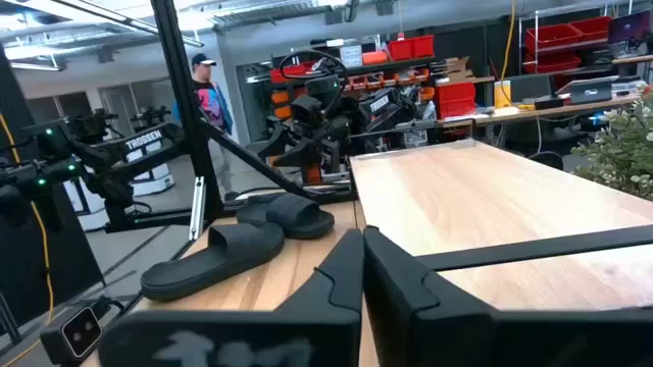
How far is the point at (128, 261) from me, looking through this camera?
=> roughly 2.67 metres
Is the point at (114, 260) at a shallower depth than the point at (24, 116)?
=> no
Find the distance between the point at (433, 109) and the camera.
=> roughly 2.23 metres
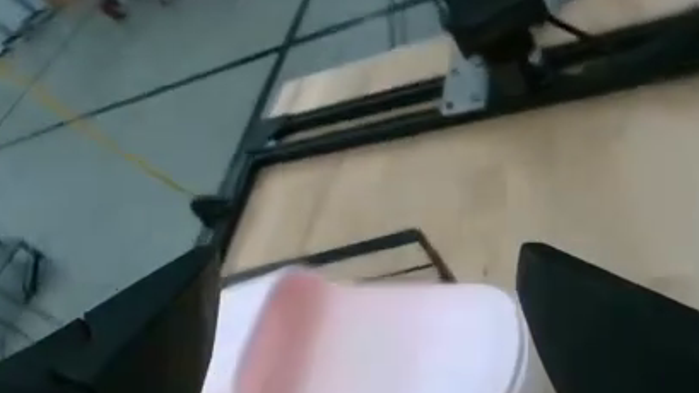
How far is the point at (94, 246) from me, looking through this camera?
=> roughly 2.54 metres
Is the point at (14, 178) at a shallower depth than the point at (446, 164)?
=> no
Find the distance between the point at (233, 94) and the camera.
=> roughly 2.82 metres
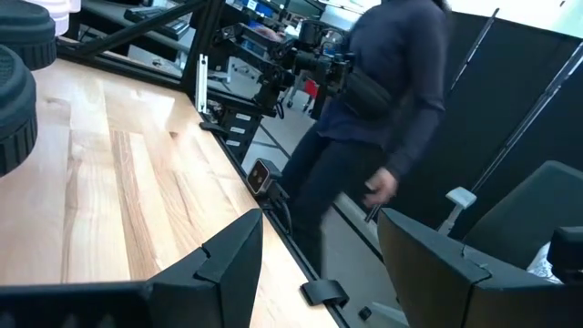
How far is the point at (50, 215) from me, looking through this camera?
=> roughly 0.27 metres
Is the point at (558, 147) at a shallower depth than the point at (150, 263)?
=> no
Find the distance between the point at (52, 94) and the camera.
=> roughly 0.46 metres
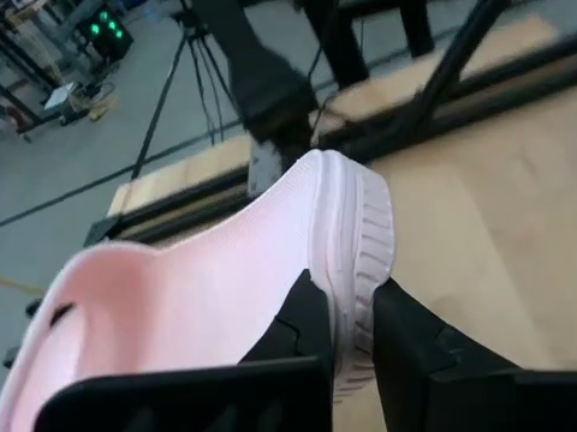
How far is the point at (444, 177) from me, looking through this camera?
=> roughly 0.43 metres
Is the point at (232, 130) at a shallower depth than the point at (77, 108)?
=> yes
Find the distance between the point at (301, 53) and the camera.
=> roughly 2.69 metres
